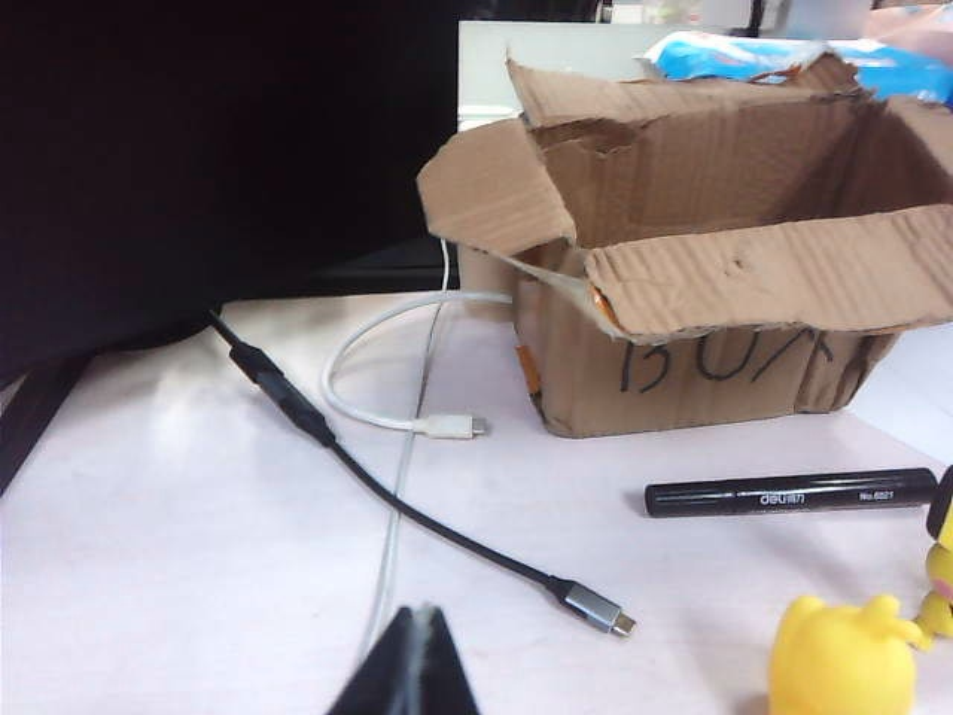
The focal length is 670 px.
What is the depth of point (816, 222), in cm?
28.5
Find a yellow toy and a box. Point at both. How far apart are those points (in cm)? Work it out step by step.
Yellow toy: pixel (842, 662), depth ~ 20.7 cm
Box: pixel (722, 245), depth ~ 27.0 cm
Offset across the image ~ 13.9 cm
Depth offset = 27.0 - 20.7 = 6.3 cm
Distance = sqrt(offset across the image**2 + depth offset**2) = sqrt(13.9**2 + 6.3**2) = 15.3 cm
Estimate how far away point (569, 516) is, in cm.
31.6
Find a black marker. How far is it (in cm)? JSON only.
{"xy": [888, 487], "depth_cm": 31.9}
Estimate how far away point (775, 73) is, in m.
0.397
